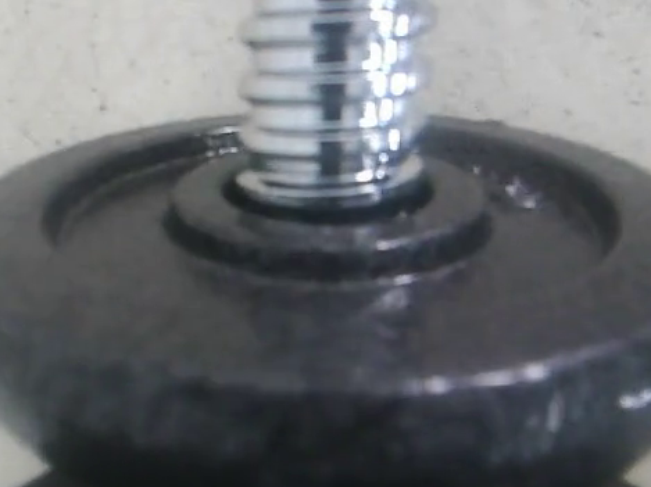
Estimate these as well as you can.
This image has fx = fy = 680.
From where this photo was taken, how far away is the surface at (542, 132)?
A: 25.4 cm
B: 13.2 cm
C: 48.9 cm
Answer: B
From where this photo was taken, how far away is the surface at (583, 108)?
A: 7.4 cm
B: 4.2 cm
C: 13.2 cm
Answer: C
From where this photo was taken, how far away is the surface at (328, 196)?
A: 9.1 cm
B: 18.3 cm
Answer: A
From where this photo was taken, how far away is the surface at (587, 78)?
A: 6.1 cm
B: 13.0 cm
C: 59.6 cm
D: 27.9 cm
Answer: B
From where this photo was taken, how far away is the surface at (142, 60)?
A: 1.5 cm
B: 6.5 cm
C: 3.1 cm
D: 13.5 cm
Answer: D
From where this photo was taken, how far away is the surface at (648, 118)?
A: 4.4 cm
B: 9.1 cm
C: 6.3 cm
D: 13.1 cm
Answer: D
